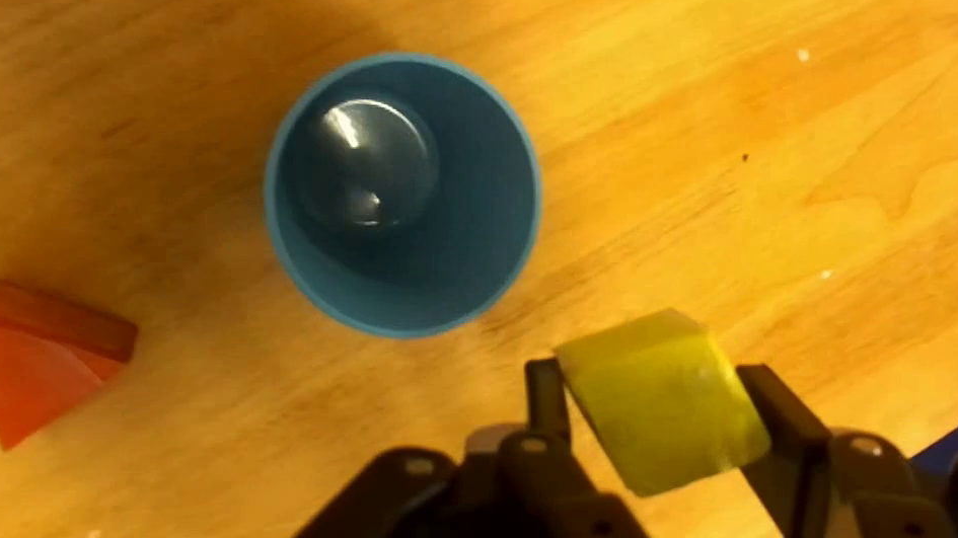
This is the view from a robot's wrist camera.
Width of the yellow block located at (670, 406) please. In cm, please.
3.1 centimetres

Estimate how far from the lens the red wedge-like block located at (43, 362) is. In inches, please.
8.9 inches

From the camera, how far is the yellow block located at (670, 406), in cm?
15.0 centimetres

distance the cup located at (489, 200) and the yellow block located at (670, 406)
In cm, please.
11.5 centimetres

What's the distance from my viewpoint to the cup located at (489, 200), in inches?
9.4 inches

